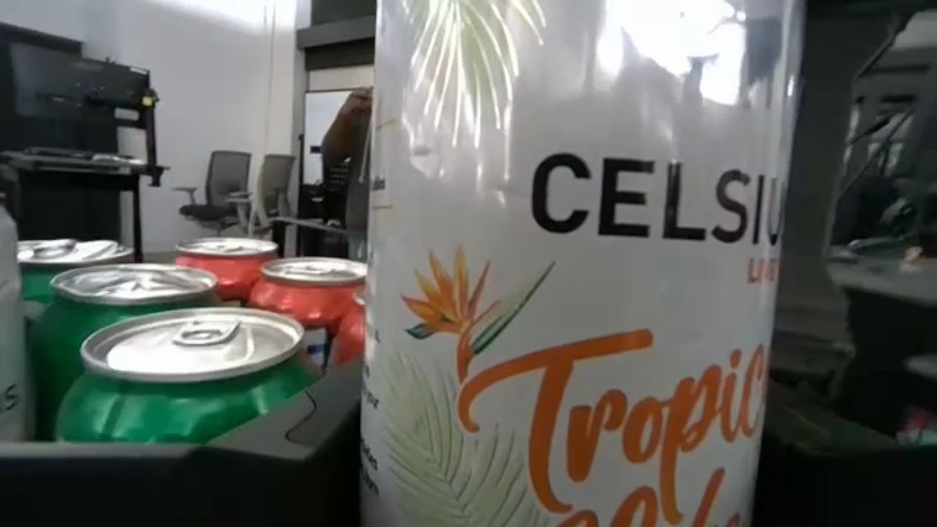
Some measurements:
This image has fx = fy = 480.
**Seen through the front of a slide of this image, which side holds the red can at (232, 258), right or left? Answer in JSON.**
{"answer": "left"}

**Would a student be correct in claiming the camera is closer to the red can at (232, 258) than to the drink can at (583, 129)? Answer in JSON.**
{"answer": "no"}

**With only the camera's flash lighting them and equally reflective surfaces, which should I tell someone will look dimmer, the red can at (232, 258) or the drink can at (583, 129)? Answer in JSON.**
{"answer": "the red can"}

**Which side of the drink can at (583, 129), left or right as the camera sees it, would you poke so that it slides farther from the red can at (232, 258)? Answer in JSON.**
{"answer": "left"}

